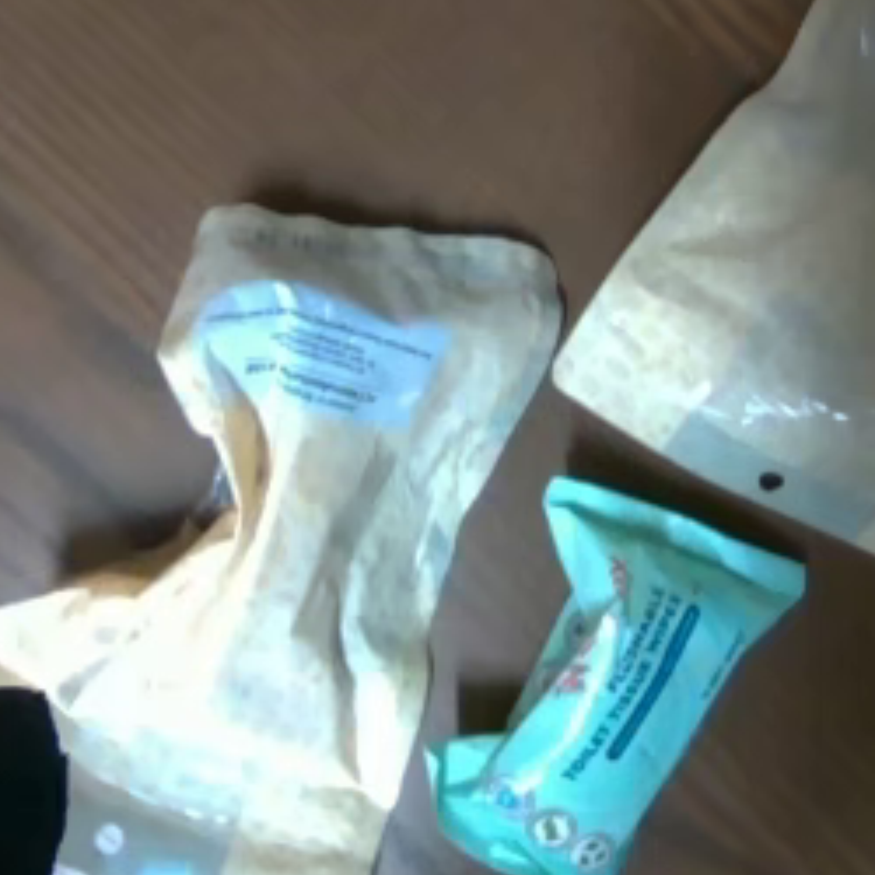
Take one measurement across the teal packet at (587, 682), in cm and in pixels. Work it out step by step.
Physical span ≈ 11.9 cm
Edges: (479, 860), (687, 520)
Span in the image = √((687 − 479)² + (860 − 520)²) = 399 px
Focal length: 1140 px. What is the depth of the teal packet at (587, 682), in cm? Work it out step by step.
Distance from the camera = focal length × physical span ÷ span in the image = 1140 × 11.9 ÷ 399 = 34.0 cm
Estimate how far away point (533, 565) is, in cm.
36.7
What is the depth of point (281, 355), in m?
0.311
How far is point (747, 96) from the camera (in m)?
0.372
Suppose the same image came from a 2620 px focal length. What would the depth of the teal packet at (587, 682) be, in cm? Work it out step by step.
Distance from the camera = focal length × physical span ÷ span in the image = 2620 × 11.9 ÷ 399 = 78.1 cm
